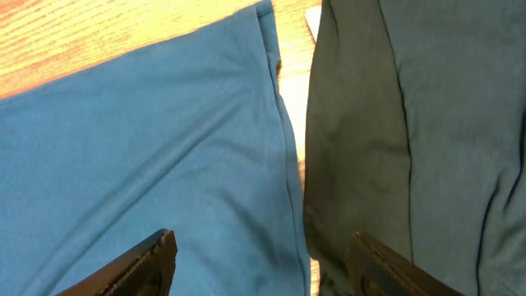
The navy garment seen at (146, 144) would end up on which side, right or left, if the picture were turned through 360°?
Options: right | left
left
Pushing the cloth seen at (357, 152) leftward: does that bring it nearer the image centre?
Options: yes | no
yes
